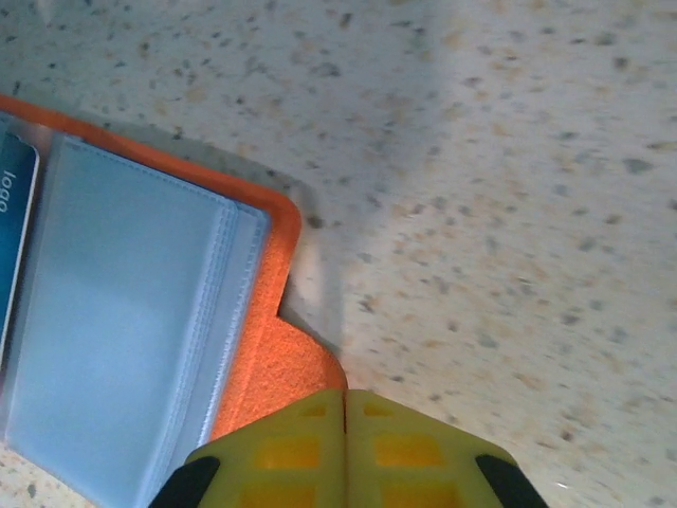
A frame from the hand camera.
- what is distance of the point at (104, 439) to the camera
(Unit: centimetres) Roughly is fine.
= 12
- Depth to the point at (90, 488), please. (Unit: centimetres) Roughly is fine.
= 13
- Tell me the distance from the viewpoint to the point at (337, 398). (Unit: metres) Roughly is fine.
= 0.08
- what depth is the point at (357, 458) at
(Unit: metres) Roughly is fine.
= 0.06
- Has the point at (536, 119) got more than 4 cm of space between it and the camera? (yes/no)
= yes
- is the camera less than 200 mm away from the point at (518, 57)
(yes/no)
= yes
